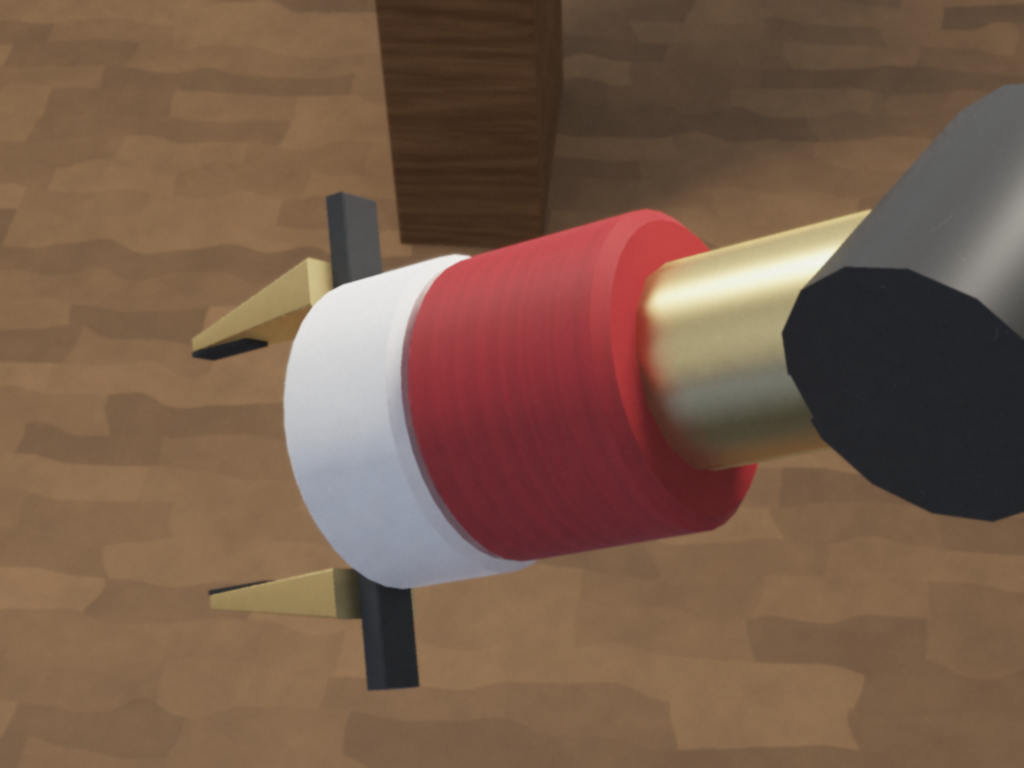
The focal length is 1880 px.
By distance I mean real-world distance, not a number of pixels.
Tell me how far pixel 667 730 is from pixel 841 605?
0.221 meters

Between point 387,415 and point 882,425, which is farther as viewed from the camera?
point 387,415

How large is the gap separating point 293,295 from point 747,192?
1.801 metres

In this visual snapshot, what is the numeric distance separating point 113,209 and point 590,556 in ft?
2.536

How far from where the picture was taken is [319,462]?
42.0cm

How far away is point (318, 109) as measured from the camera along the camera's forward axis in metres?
2.357

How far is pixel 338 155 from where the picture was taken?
229.2 cm

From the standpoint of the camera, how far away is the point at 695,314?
38.5 cm

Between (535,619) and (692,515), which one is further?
(535,619)

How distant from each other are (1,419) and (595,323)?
171.7 cm

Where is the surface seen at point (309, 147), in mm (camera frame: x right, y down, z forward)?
(-248, -290, 2305)

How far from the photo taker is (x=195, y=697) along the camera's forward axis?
68.86 inches

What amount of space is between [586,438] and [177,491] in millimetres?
1584

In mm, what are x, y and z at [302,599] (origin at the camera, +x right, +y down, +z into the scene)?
(-50, 52, 450)

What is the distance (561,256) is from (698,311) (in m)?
0.034

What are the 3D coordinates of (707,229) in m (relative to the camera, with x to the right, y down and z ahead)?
(0.226, -0.179, 2.175)

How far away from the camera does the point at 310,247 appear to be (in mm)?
2178

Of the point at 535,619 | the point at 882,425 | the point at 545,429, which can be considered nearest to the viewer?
the point at 882,425

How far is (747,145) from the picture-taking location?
2.277 metres

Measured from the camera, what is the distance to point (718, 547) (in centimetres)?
185.0

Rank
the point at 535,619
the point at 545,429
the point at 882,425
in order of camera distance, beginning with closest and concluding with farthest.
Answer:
the point at 882,425, the point at 545,429, the point at 535,619

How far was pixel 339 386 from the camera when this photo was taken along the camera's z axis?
0.417 m
